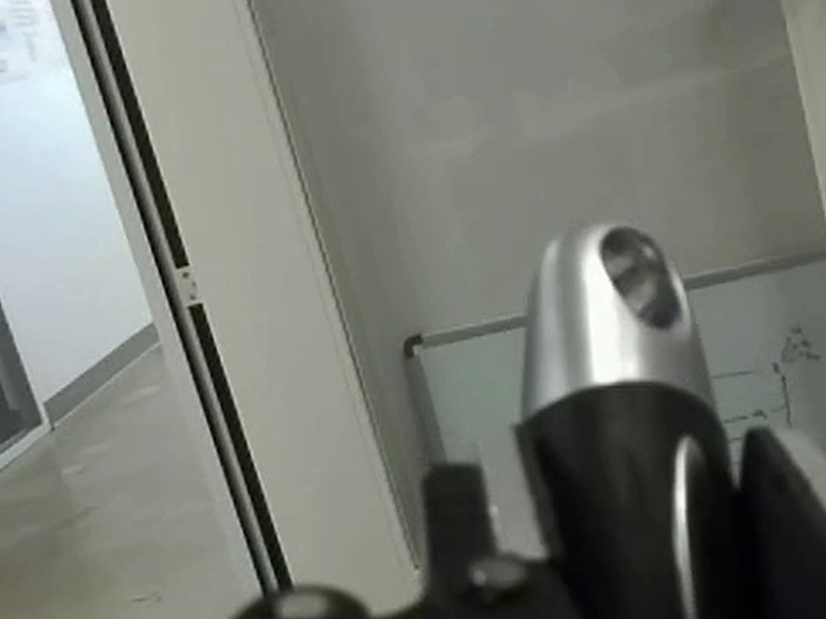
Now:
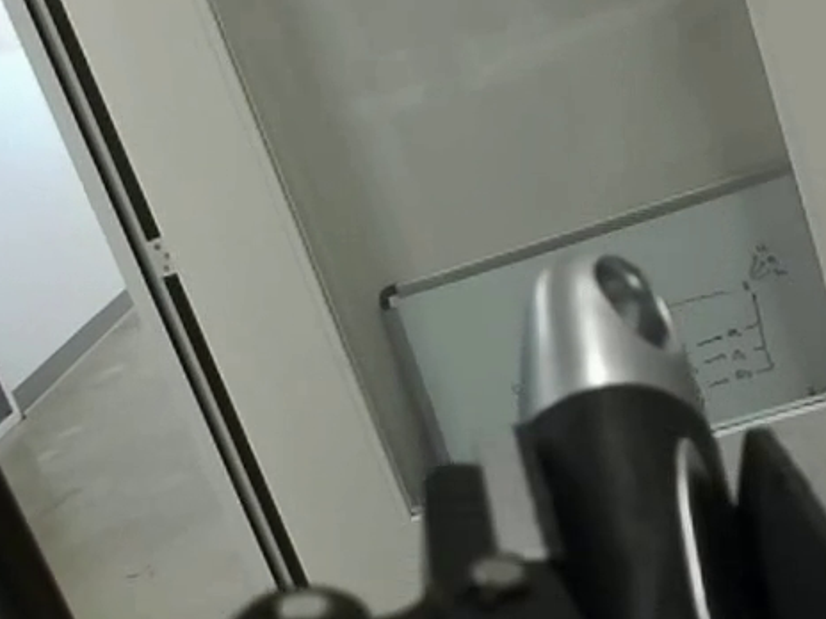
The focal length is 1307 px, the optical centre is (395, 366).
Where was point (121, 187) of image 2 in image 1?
[156, 213]
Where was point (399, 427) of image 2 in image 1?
[411, 477]
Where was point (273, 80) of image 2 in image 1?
[317, 120]
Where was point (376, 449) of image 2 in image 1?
[386, 498]
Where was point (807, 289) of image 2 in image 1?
out of view
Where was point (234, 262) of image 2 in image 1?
[259, 297]
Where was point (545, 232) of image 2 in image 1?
hidden
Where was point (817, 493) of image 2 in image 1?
on the gripper
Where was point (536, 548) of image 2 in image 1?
on the gripper
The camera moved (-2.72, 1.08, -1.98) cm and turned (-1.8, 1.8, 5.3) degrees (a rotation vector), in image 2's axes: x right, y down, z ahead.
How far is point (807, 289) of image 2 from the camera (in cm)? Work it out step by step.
Same point in image 1: out of view, so can't triangulate
Depth ≈ 171.0 cm
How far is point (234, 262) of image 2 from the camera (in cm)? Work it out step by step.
Same point in image 1: (259, 297)
Lens distortion: small
With the camera's turn undone = (259, 297) rotated by (1.8, -1.8, -5.3) degrees = (209, 270)
Disparity in x = 209 - 234 = -25 px
Pixels from centre = 209 - 395 = -186 px
Depth = (focal length · move right - pixels from centre · move ahead) / disparity = (1307 · (-2.72) - (-186) · (-1.98)) / (-25) = (-3555.04 - 368.28) / (-25) = -3923.32 / (-25) = 156.9 cm
